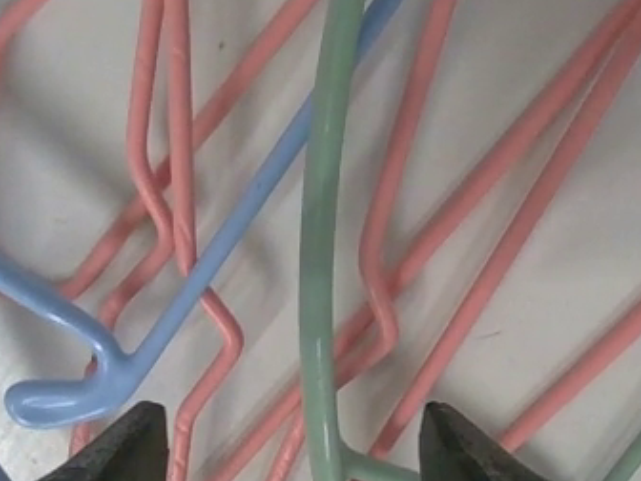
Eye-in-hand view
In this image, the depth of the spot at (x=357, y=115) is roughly 17.2 centimetres.
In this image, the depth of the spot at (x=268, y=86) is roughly 17.2 centimetres.
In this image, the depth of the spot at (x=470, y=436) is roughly 12.1 centimetres.
